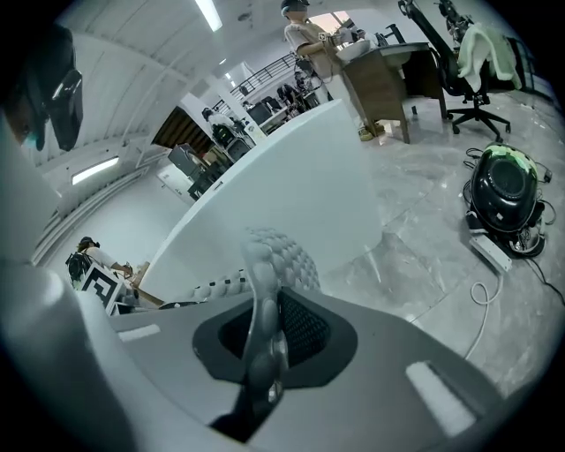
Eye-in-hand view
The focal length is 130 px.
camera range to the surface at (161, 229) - 116.5 inches
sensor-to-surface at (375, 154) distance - 17.6 inches
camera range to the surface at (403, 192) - 12.9 inches
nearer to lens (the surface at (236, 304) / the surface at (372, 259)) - The surface at (236, 304)
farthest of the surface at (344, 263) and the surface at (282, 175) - The surface at (344, 263)
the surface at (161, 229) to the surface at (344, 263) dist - 170.9 inches
